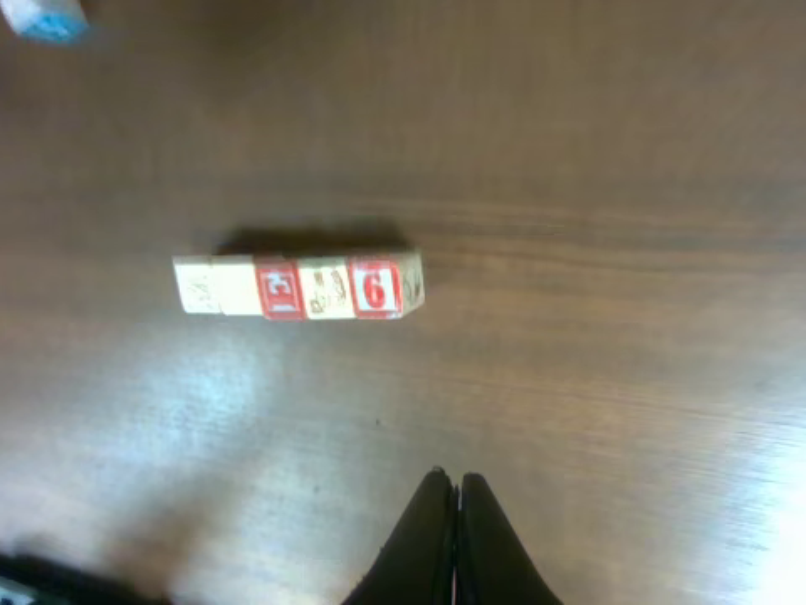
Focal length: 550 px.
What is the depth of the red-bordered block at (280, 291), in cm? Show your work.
Actual size ≈ 3.3 cm
Endpoints: (275, 262), (285, 320)
Size in pixels = √((285 − 275)² + (320 − 262)²) = 59 px
Distance from the camera = focal length × actual size ÷ size in pixels = 550 × 3.3 ÷ 59 = 30.8 cm
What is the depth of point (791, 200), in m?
0.238
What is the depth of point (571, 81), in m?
0.257
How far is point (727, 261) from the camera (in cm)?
25.2
